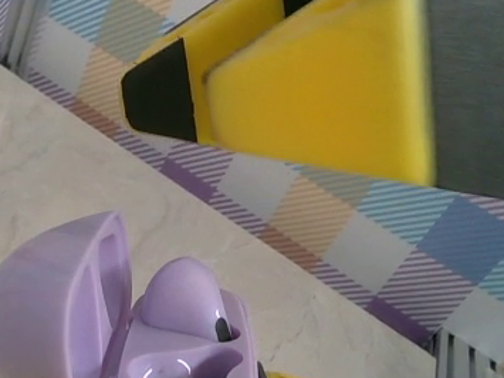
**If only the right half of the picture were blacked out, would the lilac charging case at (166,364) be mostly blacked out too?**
no

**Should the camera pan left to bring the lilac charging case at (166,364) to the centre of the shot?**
yes

